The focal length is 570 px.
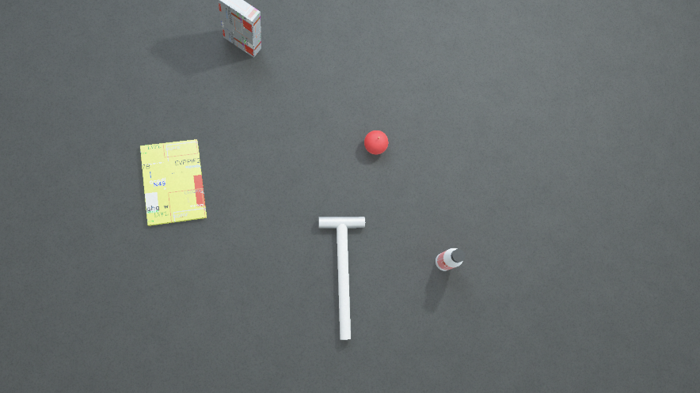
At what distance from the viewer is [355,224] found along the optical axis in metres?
1.358

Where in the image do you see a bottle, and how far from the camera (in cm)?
(450,258), 129.8 cm

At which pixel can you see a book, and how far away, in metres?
(173, 182), 1.337 metres

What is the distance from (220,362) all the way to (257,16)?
0.785m

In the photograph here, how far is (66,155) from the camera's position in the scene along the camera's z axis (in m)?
1.328

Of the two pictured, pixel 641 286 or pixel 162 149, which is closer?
pixel 162 149

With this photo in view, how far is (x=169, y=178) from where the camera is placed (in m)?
1.338

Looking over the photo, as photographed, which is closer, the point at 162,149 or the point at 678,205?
the point at 162,149

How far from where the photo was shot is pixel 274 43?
1.469m

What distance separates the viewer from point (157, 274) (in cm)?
129.3

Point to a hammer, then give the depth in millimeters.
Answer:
(343,265), 1330 millimeters

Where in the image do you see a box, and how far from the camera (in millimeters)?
[241, 24], 1331 millimeters

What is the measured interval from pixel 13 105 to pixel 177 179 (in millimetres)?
423

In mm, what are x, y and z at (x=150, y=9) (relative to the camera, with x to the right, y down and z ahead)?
(-506, -473, 1444)

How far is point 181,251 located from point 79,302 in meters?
0.242

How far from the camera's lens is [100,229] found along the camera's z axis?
1.299 m

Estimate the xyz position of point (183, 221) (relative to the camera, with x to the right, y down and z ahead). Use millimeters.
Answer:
(-389, 57, 1328)

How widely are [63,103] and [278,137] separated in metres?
0.512

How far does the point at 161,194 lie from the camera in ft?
4.351

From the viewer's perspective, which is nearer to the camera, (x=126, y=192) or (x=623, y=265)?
(x=126, y=192)

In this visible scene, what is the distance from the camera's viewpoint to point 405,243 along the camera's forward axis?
54.70 inches
